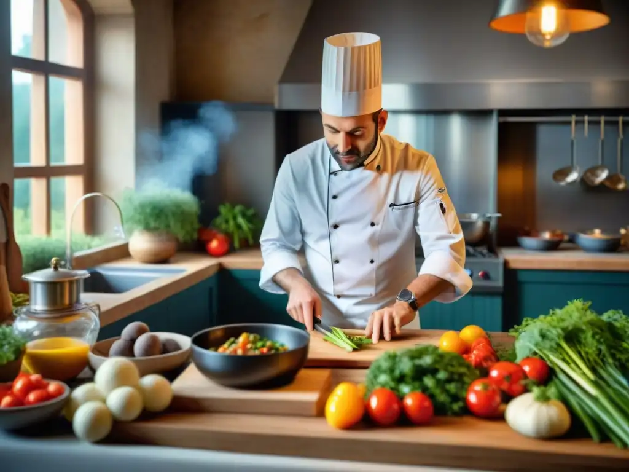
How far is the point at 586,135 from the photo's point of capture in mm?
4379

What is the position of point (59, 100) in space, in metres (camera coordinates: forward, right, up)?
(3.83, -1.33, 0.71)

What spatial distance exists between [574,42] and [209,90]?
87.8 inches

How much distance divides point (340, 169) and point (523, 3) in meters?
0.88

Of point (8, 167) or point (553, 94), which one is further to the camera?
point (553, 94)

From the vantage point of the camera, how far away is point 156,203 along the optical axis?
384 centimetres

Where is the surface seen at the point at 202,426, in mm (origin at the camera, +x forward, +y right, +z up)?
(1436, -219, -371)

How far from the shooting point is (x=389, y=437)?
1369 millimetres

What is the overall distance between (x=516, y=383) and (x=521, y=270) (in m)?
2.49

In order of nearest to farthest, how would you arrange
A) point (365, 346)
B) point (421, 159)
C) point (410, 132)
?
point (365, 346)
point (421, 159)
point (410, 132)

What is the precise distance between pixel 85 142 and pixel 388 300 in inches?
89.3

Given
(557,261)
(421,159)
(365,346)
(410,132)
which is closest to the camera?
(365,346)

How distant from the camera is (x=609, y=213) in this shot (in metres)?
4.45

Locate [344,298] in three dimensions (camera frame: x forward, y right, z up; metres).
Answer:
(2.59, 0.11, -0.22)

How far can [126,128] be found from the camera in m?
4.14

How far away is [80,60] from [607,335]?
329cm

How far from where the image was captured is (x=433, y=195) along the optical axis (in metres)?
2.48

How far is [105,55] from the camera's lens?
13.5 ft

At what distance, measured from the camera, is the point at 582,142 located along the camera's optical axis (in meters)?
4.41

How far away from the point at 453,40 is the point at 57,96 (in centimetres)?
219

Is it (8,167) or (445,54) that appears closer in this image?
(8,167)

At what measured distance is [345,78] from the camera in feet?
7.55

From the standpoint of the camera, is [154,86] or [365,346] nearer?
[365,346]
